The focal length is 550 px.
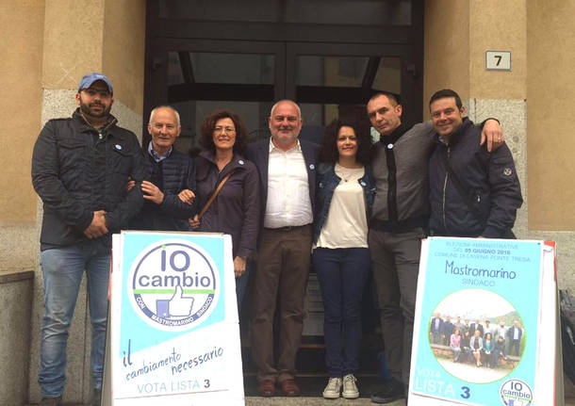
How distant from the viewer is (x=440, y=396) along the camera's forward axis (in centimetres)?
271

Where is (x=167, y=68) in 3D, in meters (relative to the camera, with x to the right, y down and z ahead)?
(-1.04, -1.16, 4.76)

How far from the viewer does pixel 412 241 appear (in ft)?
11.7

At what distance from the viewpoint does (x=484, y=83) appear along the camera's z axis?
397 cm

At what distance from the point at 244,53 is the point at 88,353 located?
2.71m

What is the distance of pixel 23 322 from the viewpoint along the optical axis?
377 centimetres

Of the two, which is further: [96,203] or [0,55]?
[0,55]

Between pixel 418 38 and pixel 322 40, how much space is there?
85 cm

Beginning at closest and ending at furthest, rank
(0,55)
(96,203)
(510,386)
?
(510,386)
(96,203)
(0,55)

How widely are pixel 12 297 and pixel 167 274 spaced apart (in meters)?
1.49

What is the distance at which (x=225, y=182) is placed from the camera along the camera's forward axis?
3.61 m

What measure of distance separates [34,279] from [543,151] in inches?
155

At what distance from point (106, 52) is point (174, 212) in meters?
1.42

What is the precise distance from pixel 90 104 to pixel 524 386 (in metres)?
2.81

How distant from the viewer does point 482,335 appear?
8.92 feet

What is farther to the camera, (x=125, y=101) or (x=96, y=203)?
(x=125, y=101)

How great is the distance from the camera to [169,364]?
268 cm

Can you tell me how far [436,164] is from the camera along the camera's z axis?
11.2ft

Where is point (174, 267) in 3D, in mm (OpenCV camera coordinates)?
(-573, 326, 2807)

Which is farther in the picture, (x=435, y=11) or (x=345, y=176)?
(x=435, y=11)

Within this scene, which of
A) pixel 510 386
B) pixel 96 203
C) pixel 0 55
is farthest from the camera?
pixel 0 55

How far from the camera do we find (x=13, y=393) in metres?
3.69

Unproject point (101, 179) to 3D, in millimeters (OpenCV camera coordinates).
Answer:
(-1108, -140, 3287)
